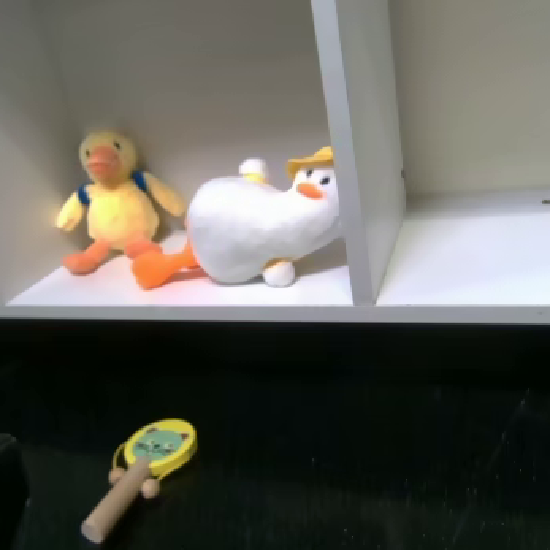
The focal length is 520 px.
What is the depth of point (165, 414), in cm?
40.0
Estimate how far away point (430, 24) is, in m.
0.41
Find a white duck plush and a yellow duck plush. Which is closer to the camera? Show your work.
White duck plush: at (260, 224), depth: about 34.7 cm
Yellow duck plush: at (122, 221), depth: about 47.1 cm
Comparison: 34.7 < 47.1
Answer: white duck plush
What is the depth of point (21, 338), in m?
0.57
